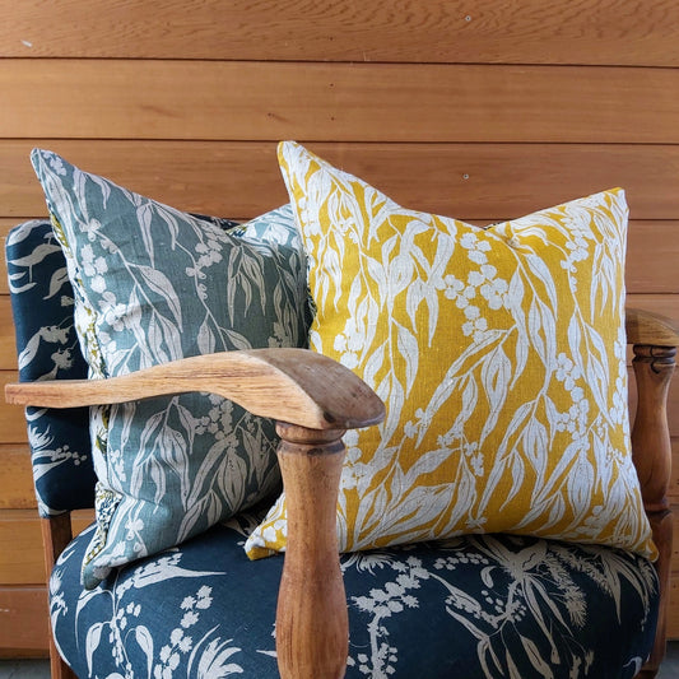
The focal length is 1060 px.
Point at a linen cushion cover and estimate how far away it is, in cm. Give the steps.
Pixel: (166, 321)
Edges: (147, 199), (189, 535)
Apparent size = √((189 - 147)² + (535 - 199)²) = 339 px
True size ≈ 37.5 cm
Distance = focal length × true size / apparent size = 1060 × 37.5 / 339 = 117.3 cm
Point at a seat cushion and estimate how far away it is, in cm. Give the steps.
Pixel: (386, 608)
Edges: (55, 613), (656, 608)
Apparent size = √((656 - 55)² + (613 - 608)²) = 601 px
True size ≈ 61.3 cm
Distance = focal length × true size / apparent size = 1060 × 61.3 / 601 = 108.1 cm
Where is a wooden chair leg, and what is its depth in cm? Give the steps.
Pixel: (655, 470)
Edges: (650, 345), (655, 674)
Apparent size = √((655 - 650)² + (674 - 345)²) = 329 px
True size ≈ 42.9 cm
Distance = focal length × true size / apparent size = 1060 × 42.9 / 329 = 138.2 cm
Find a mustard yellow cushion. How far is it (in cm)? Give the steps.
Pixel: (471, 367)
Edges: (288, 142), (575, 539)
Apparent size = √((575 - 288)² + (539 - 142)²) = 490 px
True size ≈ 53.0 cm
Distance = focal length × true size / apparent size = 1060 × 53.0 / 490 = 114.7 cm
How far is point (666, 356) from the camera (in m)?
1.367
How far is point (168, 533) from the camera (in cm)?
114.3
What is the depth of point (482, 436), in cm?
111.8
